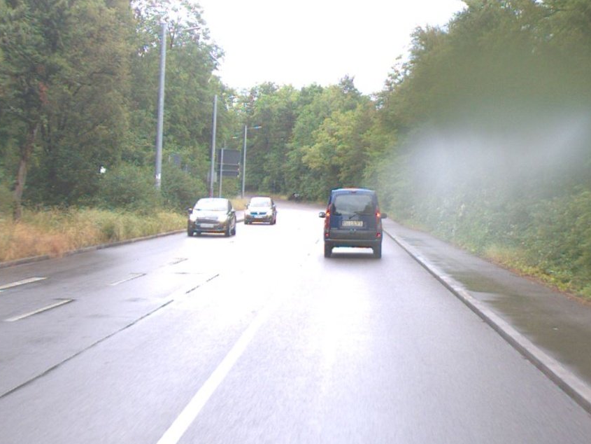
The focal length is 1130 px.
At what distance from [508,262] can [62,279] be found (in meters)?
10.8

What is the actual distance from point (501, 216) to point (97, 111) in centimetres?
1297

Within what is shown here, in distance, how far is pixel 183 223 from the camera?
50.5m

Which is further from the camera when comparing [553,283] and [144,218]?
[144,218]

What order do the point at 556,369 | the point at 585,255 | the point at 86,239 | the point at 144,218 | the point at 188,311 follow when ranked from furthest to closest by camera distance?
the point at 144,218 → the point at 86,239 → the point at 585,255 → the point at 188,311 → the point at 556,369

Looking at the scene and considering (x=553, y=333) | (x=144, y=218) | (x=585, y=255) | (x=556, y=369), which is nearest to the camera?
(x=556, y=369)

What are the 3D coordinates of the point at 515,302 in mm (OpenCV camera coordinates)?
(3270, 1138, 16601)

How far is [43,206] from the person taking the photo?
33725 millimetres

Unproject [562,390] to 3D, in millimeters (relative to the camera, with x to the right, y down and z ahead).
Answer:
(2252, 1358, 9413)

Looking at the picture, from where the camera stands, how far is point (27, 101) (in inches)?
1200

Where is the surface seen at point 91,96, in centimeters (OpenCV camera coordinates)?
(-609, -359, 3439)

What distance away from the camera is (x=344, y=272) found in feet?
80.4

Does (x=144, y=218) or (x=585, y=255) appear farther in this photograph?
(x=144, y=218)

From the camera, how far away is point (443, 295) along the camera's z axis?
1903 centimetres

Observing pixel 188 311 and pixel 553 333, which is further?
pixel 188 311

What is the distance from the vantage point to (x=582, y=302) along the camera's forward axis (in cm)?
1685

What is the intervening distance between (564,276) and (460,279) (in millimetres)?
1984

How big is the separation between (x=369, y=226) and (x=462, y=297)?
1212 centimetres

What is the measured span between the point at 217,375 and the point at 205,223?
117ft

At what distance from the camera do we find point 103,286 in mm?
19971

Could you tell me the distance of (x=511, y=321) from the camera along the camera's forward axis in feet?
45.0

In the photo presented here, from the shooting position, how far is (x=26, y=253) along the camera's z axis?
2622cm

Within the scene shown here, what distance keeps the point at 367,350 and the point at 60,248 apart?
58.9 feet
